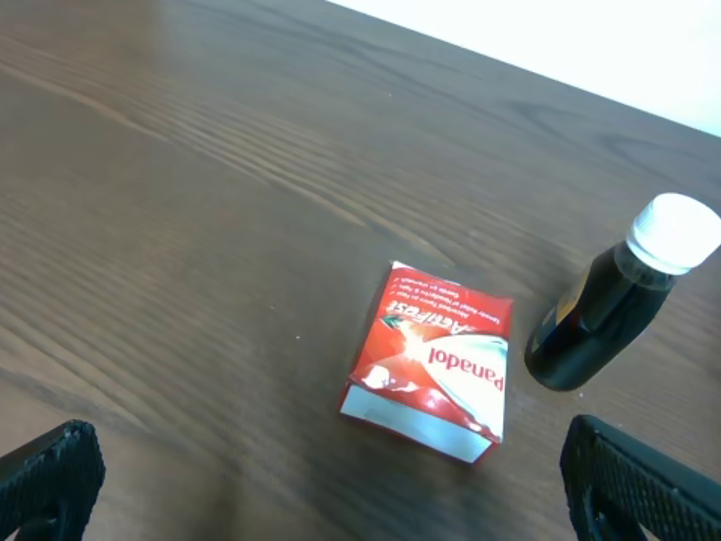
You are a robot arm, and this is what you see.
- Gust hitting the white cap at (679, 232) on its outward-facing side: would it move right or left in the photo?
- Left.
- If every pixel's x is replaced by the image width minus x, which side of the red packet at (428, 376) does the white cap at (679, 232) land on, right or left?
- Left.
